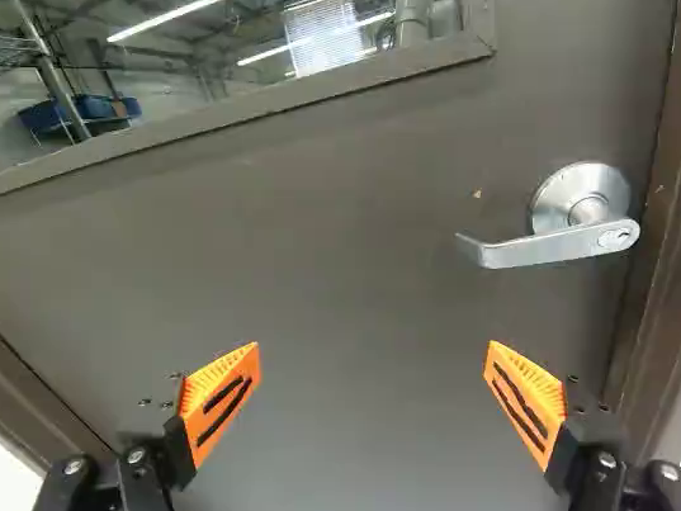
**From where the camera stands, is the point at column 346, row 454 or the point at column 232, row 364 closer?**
the point at column 232, row 364

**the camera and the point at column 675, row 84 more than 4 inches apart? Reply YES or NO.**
YES

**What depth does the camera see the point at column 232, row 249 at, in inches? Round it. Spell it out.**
fourteen inches

